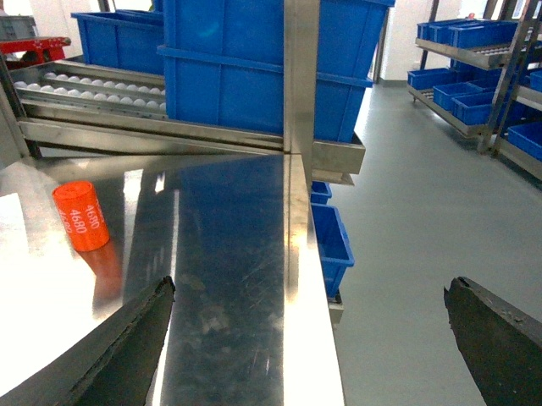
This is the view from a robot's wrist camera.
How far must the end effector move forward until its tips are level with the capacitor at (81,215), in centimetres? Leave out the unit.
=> 28.3
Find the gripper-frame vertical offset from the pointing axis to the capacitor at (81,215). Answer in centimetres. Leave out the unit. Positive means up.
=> -14.8
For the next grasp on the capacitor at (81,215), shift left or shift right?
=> left
